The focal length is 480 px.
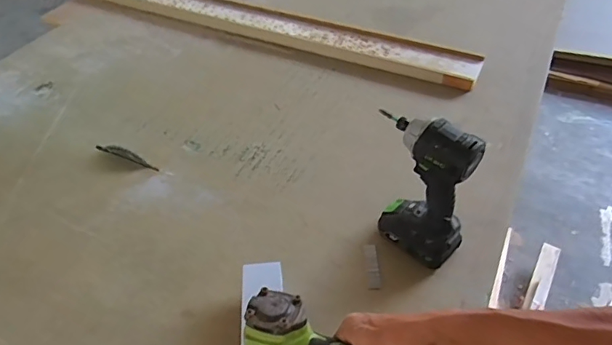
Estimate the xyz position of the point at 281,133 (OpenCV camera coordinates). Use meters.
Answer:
(-0.049, -0.078, 0.971)

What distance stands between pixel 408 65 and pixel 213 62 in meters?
0.453

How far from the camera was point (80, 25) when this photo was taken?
1.218 m

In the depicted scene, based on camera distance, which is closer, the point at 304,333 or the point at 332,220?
the point at 304,333

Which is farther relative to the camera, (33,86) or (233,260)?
(33,86)

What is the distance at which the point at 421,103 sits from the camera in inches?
41.22

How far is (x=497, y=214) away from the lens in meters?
0.838

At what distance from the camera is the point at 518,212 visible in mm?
1728

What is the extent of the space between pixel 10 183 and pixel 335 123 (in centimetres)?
61.5

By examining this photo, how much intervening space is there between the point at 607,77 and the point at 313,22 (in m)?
1.598

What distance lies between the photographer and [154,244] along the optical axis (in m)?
0.779

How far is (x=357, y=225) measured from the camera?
797mm

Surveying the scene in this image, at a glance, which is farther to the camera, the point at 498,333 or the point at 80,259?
the point at 80,259

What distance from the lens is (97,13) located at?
1262mm

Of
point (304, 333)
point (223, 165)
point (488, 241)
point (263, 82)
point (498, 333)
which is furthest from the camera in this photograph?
point (263, 82)

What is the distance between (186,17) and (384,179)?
733mm

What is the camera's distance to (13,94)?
3.461 feet

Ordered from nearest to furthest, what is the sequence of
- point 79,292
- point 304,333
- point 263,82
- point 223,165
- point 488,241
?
point 304,333 < point 79,292 < point 488,241 < point 223,165 < point 263,82

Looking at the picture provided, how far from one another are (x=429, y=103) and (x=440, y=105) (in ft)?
0.073

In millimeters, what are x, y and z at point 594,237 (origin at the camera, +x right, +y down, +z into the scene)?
(998, 225, 1667)

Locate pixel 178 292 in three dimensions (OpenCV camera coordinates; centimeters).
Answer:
(-18.7, 17.6, 70.7)

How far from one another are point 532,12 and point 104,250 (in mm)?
1183

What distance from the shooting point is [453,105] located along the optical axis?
1.025 meters
